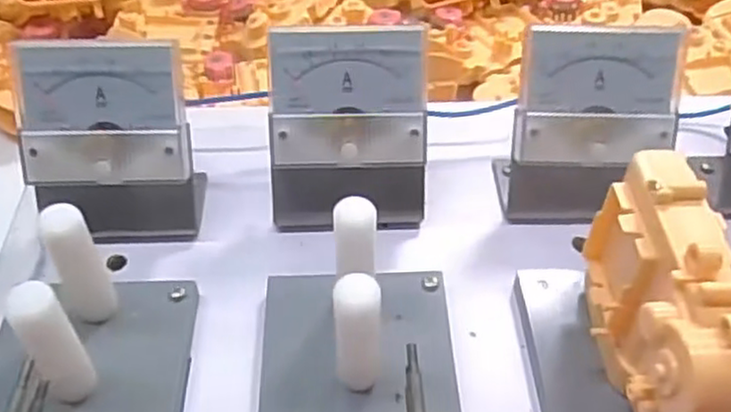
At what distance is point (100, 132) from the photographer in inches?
11.13

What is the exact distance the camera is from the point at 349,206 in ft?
0.79

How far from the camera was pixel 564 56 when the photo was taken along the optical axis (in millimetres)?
286

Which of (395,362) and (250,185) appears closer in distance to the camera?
(395,362)

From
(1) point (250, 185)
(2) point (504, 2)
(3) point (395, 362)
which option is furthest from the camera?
(2) point (504, 2)

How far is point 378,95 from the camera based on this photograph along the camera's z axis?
0.947 feet

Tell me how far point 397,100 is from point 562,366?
0.12 m

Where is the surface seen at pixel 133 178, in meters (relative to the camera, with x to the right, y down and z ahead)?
(-0.094, -0.011, 0.288)

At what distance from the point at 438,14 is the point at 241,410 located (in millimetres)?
319

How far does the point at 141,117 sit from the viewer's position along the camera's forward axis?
28.3cm

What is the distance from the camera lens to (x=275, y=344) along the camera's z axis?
0.26m

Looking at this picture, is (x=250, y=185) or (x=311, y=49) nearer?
(x=311, y=49)

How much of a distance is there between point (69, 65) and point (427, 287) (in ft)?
0.54

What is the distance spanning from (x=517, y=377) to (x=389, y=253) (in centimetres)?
7.3

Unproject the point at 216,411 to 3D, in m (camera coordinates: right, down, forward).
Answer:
(-0.053, 0.073, 0.254)

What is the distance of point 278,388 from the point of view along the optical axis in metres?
0.25

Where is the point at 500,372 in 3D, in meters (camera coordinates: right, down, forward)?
(0.050, 0.062, 0.265)

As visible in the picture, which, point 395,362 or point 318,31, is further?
point 318,31

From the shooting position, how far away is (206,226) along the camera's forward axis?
31.1 centimetres

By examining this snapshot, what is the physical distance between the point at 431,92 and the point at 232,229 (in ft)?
0.52

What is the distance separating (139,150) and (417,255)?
0.12 meters

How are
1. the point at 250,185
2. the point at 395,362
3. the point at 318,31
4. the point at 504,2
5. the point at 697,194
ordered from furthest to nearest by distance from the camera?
1. the point at 504,2
2. the point at 250,185
3. the point at 318,31
4. the point at 395,362
5. the point at 697,194

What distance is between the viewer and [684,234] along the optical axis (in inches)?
8.24
